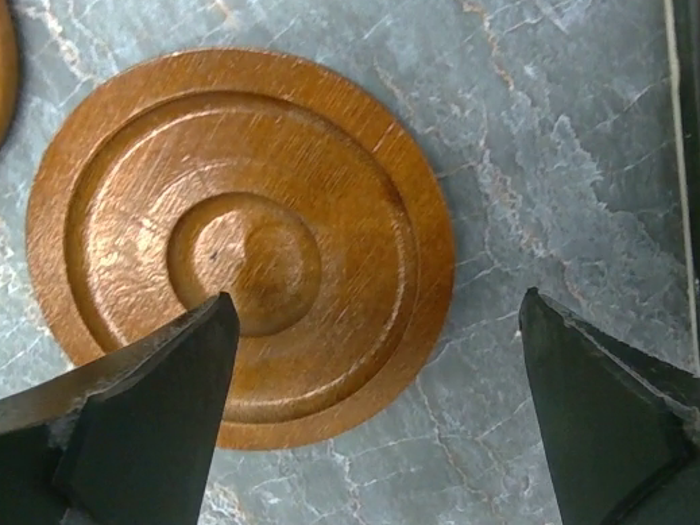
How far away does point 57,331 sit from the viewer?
0.523ft

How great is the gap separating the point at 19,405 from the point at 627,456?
87mm

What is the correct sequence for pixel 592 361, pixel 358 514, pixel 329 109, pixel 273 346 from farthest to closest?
1. pixel 358 514
2. pixel 273 346
3. pixel 329 109
4. pixel 592 361

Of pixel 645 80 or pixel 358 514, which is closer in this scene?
pixel 645 80

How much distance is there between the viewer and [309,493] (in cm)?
18.9

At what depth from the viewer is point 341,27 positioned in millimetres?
140

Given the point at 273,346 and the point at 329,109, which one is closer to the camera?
the point at 329,109

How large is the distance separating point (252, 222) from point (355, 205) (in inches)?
1.08

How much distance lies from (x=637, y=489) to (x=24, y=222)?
0.158 meters

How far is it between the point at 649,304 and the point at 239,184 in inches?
4.61

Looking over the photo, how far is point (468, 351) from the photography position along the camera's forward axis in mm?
168

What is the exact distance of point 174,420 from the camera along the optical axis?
0.355 ft

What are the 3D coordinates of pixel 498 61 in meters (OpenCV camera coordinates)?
(0.037, -0.050, 0.140)

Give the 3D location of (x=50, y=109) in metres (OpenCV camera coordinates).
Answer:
(-0.076, -0.039, 0.152)

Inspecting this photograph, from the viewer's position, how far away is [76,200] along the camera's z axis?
0.149 metres

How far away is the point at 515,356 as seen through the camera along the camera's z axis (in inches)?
6.62

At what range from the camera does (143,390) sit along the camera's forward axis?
9.5 cm

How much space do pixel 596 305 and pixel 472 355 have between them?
3.8 centimetres

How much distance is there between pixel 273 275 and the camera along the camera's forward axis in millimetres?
158

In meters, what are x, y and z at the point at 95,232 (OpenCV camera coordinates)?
(-0.065, -0.008, 0.153)

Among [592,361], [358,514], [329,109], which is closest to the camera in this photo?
[592,361]

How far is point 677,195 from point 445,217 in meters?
0.064
